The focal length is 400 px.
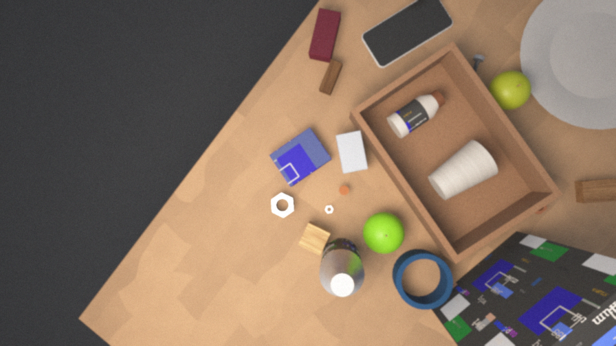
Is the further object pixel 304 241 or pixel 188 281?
pixel 188 281

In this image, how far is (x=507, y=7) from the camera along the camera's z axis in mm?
718

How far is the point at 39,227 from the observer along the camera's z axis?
57.64 inches

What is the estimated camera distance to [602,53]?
701 millimetres

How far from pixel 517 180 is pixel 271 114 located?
1.497 ft

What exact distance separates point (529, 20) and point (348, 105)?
344mm

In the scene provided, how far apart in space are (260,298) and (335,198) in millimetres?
233

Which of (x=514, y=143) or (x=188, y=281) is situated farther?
(x=188, y=281)

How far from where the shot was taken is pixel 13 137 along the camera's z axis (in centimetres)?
147.8

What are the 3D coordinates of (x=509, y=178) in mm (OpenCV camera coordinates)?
(357, 9, 710)

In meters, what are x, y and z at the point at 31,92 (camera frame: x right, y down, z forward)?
(-1.018, -0.297, 1.476)

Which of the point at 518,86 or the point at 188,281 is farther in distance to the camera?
the point at 188,281

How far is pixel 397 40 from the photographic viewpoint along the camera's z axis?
723 millimetres

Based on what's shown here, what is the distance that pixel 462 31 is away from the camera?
72.3cm

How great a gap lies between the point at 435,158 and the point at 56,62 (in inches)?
56.17

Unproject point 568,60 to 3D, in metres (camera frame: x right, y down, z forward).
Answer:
(0.459, -0.198, 0.705)

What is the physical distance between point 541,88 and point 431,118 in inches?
7.57

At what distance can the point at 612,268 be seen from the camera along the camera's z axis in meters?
0.447

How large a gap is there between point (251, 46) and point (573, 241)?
113.1cm

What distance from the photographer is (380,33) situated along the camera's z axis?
2.381ft

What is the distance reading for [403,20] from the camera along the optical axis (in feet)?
2.373
